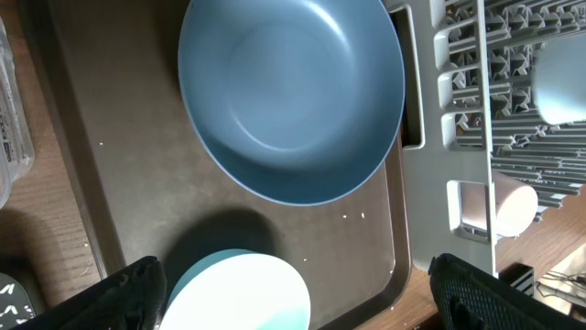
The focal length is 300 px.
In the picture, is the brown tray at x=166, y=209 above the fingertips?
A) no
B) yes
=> B) yes
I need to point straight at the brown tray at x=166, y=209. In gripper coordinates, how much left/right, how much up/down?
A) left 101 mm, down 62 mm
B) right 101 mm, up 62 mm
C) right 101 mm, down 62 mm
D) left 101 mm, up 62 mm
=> A) left 101 mm, down 62 mm
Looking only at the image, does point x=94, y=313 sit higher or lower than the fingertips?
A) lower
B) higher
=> A) lower
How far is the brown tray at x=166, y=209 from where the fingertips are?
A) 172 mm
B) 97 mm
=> A) 172 mm
